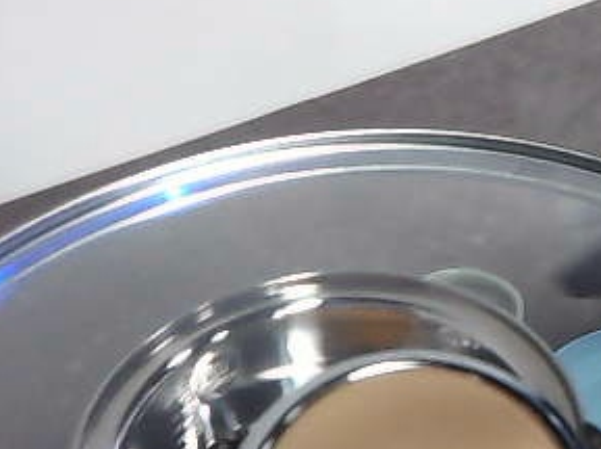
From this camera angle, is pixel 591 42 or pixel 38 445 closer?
pixel 38 445

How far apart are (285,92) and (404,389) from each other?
0.896 meters

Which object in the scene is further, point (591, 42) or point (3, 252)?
point (591, 42)

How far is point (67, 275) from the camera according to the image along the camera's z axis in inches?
8.82

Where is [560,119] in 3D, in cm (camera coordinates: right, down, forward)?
(25.9, -10.6, 92.7)

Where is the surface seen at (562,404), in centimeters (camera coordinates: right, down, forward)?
(5.5, 3.8, 19.2)

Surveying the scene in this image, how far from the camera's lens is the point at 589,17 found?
1.121 metres

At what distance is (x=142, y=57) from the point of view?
888mm

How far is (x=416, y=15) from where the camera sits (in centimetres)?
102.3

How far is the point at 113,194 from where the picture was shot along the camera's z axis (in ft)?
0.749

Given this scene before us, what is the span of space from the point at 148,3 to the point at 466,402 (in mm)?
805

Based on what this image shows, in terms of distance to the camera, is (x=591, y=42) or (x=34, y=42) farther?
(x=591, y=42)

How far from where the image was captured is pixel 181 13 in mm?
886

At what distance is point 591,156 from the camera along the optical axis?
0.760ft

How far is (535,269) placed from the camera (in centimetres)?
23.4

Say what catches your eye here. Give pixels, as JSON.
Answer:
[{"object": "glass lid", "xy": [5, 393]}]

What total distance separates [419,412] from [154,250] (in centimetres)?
13.4

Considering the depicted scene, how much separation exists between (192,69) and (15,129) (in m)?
0.169
